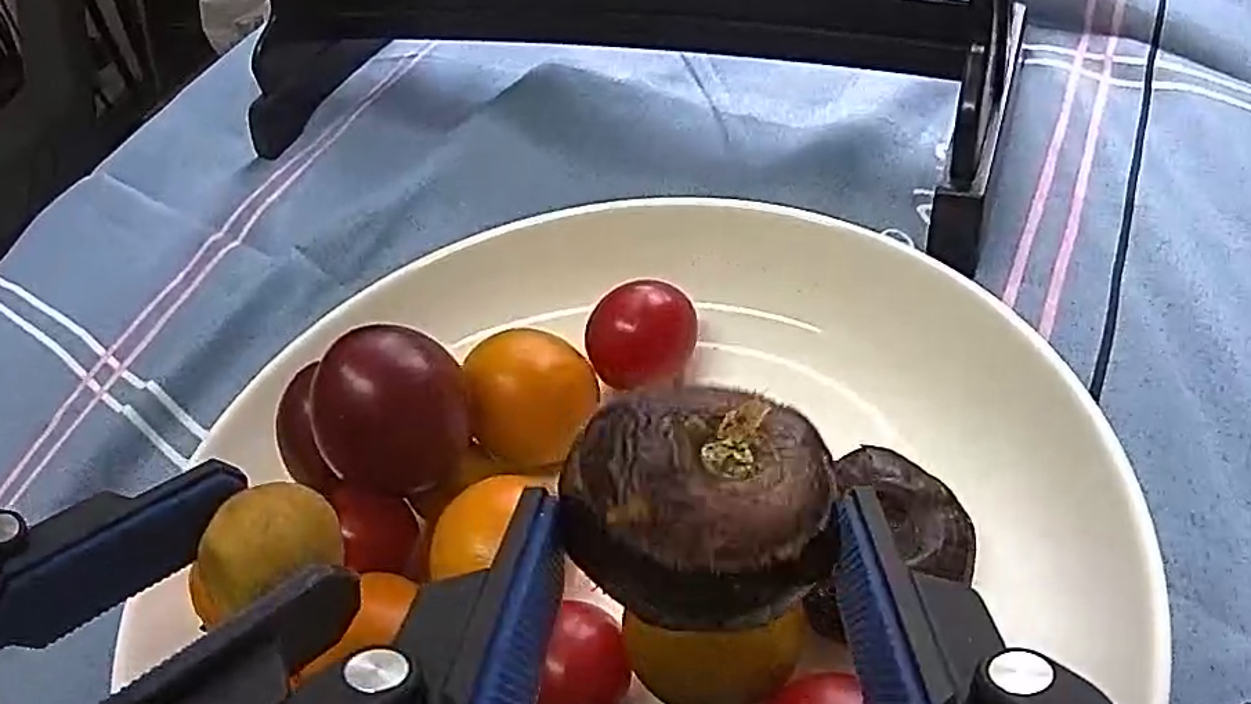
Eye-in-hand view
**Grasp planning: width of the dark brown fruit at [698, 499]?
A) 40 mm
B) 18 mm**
A) 40 mm

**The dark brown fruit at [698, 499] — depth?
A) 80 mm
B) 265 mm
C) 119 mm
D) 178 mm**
C) 119 mm

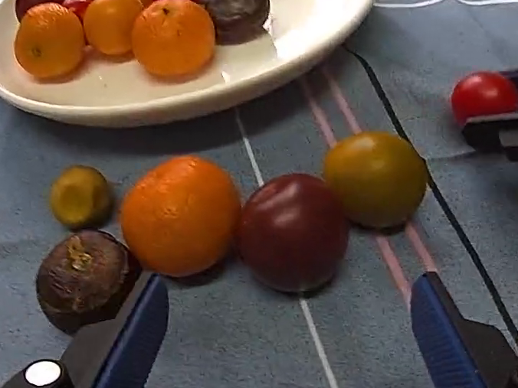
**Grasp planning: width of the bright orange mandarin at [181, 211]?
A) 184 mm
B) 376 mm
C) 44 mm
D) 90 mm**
C) 44 mm

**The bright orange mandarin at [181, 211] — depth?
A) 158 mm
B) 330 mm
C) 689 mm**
A) 158 mm

